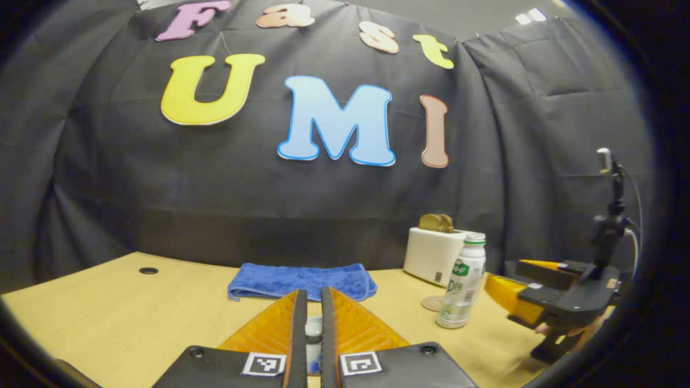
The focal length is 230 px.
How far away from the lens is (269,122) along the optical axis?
69.6 centimetres

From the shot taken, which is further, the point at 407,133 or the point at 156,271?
the point at 407,133

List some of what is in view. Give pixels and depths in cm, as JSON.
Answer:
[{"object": "folded blue towel", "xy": [301, 280], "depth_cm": 56.0}, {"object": "small grey lid", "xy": [314, 330], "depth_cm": 9.1}]

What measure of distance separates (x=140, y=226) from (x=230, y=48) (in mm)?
876

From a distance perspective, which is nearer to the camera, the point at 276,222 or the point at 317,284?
the point at 317,284

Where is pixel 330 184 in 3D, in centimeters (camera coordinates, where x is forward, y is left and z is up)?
(74.0, 4.6, 3.6)

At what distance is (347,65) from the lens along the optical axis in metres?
0.812

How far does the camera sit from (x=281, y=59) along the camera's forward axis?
73.3cm

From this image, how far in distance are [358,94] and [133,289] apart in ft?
3.333

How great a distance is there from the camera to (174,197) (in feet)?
1.951

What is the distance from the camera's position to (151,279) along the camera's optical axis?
418mm

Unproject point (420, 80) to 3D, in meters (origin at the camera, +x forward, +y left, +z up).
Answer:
(0.916, -0.376, 0.596)

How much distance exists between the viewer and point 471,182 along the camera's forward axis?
3.062 ft

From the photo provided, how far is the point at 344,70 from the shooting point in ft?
2.635

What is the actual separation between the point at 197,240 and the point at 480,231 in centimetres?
112.0

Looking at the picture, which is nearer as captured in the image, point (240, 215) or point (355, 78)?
point (240, 215)

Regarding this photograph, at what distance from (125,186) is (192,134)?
0.338 m

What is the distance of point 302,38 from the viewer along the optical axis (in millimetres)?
775
